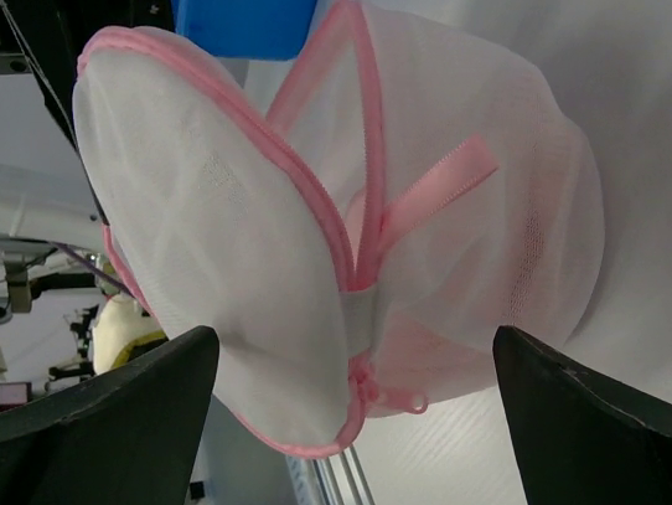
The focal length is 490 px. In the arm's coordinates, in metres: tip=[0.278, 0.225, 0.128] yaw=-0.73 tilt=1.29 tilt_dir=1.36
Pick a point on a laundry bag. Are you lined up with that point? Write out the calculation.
Laundry bag: at (225, 200)
Where the gripper would land if it went straight down: (354, 338)
Offset right in the image ≈ 0.001 m
Offset up in the image ≈ 0.037 m
Image right, in the arm's axes = (cos(yaw), sin(yaw)) = (cos(-0.73), sin(-0.73)) = (0.745, -0.667)
Image up, in the arm's axes = (-sin(yaw), cos(yaw)) = (0.667, 0.745)
Move = offset right × image right + offset up × image up = 0.001 × (0.745, -0.667) + 0.037 × (0.667, 0.745) = (0.025, 0.027) m
New position = tip + move = (0.278, 0.225) + (0.025, 0.027) = (0.303, 0.252) m
Distance to move = √(0.025² + 0.027²) = 0.037 m
Lined up (within 0.02 m)? 0.037 ≥ 0.02, so no
